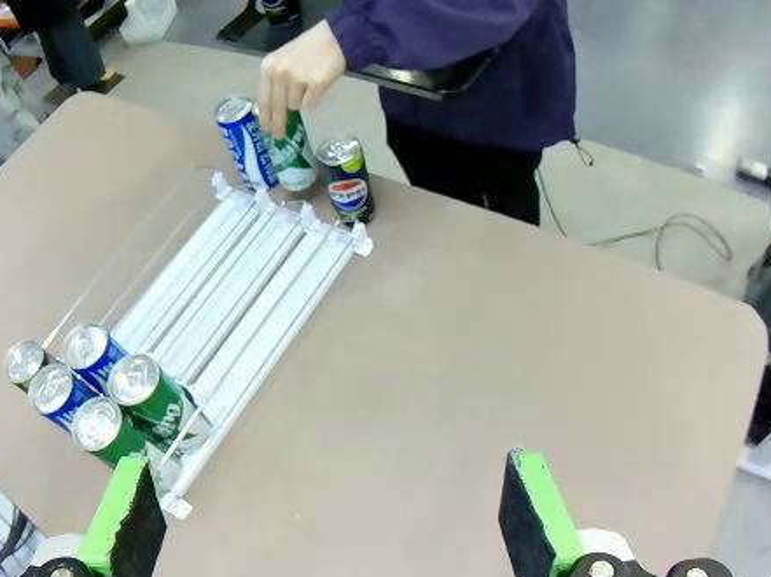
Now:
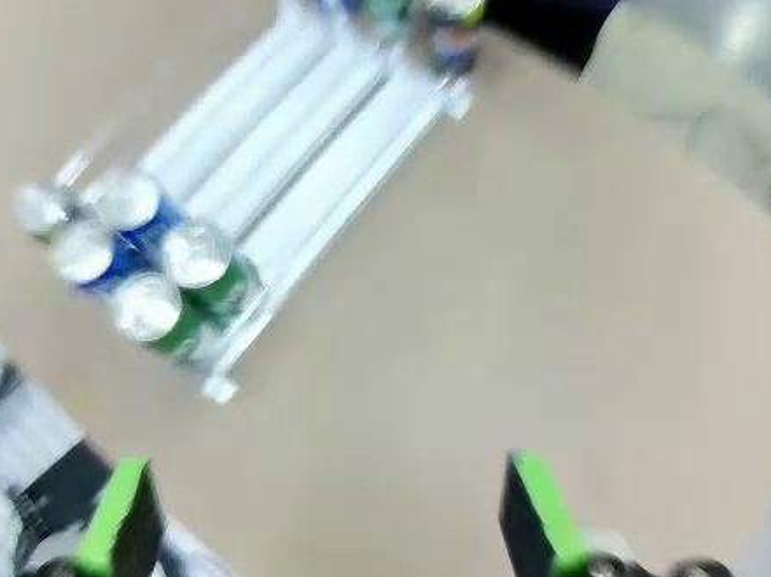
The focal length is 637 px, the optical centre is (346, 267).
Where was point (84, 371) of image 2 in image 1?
[70, 505]
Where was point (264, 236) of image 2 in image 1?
[211, 375]
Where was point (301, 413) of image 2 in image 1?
[251, 520]
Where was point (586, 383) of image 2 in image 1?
[506, 458]
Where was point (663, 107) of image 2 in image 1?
[628, 225]
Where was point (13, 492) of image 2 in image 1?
out of view
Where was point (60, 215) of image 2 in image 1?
[36, 367]
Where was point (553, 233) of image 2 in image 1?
[459, 334]
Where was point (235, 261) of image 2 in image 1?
[164, 381]
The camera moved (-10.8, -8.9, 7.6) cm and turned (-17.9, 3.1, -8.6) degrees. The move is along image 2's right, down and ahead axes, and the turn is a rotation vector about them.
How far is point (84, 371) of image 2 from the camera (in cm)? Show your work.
In image 1: (70, 505)
Lens distortion: too large to triangulate
Depth by eye ≈ 57.1 cm
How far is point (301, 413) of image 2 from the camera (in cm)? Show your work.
In image 1: (251, 520)
Lens distortion: too large to triangulate
Depth by eye ≈ 54.2 cm
